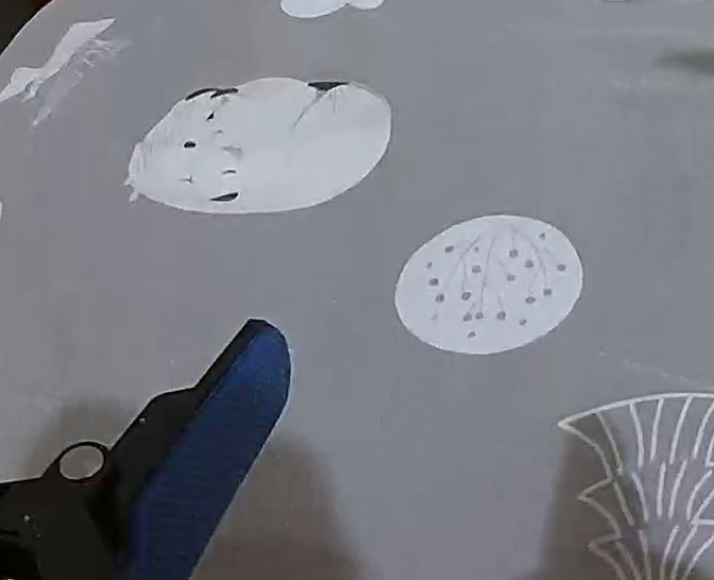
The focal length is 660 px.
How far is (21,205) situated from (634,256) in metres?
0.26

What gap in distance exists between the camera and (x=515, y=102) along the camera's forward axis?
0.27 metres

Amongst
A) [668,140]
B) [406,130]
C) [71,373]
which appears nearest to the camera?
[71,373]

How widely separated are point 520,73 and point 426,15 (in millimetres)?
76

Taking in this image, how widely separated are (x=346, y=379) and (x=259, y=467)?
0.04 metres

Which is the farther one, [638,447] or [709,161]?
[709,161]

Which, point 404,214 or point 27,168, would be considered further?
point 27,168

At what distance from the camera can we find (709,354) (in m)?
0.18

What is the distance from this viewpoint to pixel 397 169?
0.25 metres

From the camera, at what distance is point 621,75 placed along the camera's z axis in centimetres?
26.4

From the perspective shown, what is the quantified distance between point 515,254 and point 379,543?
0.11 meters

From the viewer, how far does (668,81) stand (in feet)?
0.84

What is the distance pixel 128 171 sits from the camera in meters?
0.28

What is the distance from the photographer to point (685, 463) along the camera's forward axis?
0.519 feet

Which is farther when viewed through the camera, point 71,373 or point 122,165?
point 122,165

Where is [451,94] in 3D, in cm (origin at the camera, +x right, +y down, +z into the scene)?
(4.0, -8.6, 27.7)

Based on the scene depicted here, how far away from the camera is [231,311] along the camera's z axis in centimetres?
22.2

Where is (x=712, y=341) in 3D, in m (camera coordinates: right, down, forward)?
(0.105, 0.019, 0.178)

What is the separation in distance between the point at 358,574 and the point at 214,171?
171 mm

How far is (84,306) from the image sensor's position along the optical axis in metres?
0.23

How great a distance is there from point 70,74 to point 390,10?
0.19 m

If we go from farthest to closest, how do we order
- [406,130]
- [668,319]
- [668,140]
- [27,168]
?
[27,168], [406,130], [668,140], [668,319]

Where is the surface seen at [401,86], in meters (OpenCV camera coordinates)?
(0.018, -0.091, 0.287)
